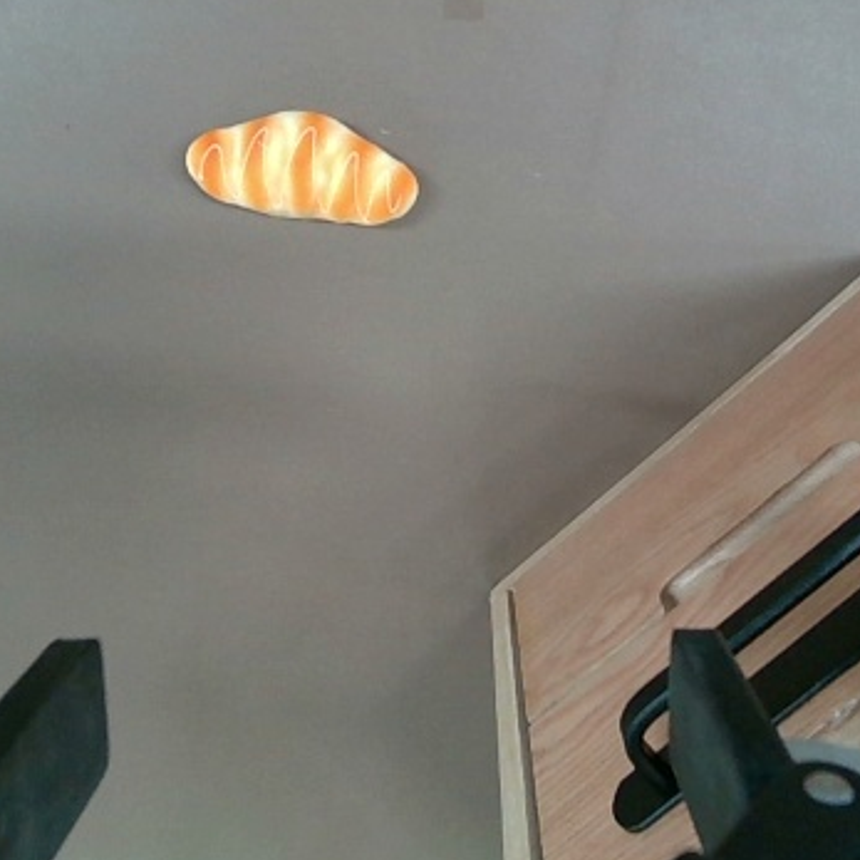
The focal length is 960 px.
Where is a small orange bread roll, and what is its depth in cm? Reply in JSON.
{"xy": [283, 164], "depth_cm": 55.5}
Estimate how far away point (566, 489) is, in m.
0.618
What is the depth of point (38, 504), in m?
0.623
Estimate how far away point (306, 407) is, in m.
0.610
